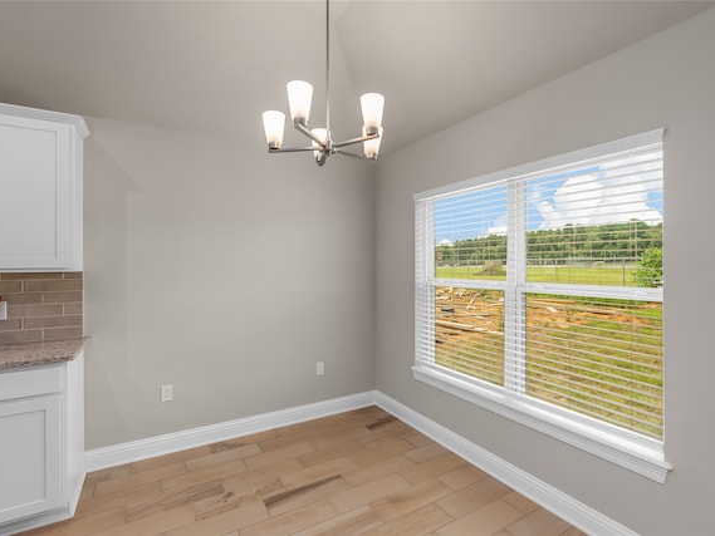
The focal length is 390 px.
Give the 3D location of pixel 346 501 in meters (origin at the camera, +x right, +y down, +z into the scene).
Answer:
(-0.06, 1.42, 2.35)

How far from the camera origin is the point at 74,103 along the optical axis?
2685 millimetres

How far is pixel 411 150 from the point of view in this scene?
336 cm

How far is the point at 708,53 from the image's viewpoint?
1.57 meters

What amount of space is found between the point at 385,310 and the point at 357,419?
1.03m

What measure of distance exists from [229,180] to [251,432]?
210 cm

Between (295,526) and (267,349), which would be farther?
(267,349)

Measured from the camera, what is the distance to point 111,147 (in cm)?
282

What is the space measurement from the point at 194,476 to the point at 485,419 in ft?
6.63

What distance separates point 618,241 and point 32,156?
3.27 meters

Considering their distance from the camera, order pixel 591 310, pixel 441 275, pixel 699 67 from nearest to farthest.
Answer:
pixel 699 67 → pixel 591 310 → pixel 441 275

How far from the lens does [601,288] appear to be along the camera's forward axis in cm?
200

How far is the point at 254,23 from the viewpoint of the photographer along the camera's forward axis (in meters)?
2.46

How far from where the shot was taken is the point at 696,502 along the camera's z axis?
5.21 feet

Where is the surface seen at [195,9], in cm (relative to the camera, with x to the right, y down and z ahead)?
(-95, -152, 232)

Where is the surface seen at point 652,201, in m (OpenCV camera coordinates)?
(1.42, -0.32, 1.79)

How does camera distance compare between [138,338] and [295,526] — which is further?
[138,338]

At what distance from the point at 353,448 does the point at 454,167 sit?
229 cm

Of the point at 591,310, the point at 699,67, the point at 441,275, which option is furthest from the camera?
the point at 441,275

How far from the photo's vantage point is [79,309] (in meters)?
2.71

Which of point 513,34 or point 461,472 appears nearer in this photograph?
point 513,34

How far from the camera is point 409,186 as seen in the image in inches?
134

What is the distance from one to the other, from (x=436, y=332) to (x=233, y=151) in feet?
7.32
